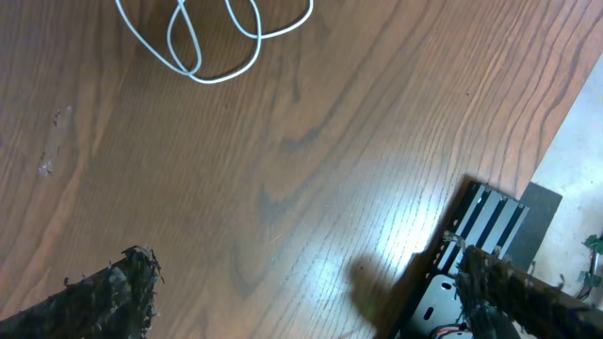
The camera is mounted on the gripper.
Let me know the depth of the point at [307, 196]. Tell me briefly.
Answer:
About 0.338 m from the camera.
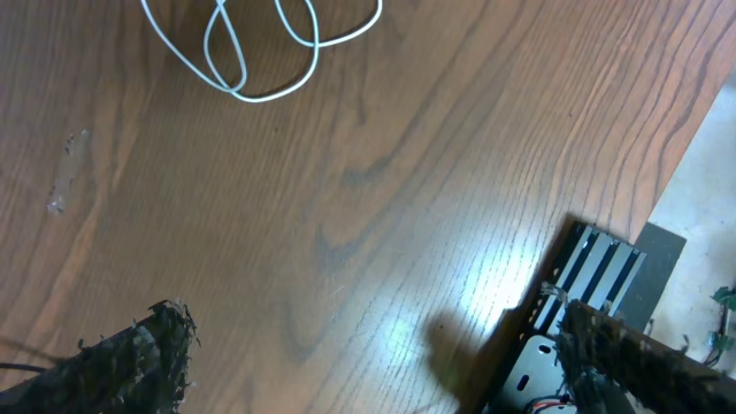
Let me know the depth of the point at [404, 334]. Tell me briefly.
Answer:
About 0.350 m from the camera.
